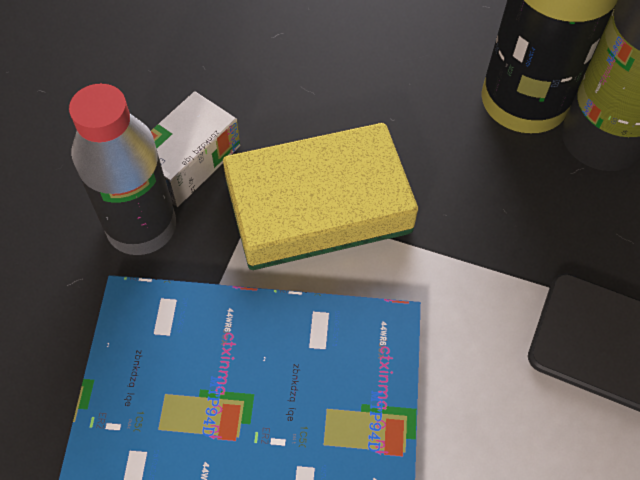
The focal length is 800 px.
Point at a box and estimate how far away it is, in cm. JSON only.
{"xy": [194, 144], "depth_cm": 53.6}
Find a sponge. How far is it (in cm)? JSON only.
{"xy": [319, 195], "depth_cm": 51.9}
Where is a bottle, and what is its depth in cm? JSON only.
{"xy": [121, 171], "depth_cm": 45.3}
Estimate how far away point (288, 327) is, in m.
0.493
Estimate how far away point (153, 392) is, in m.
0.472
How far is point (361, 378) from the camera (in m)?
0.477
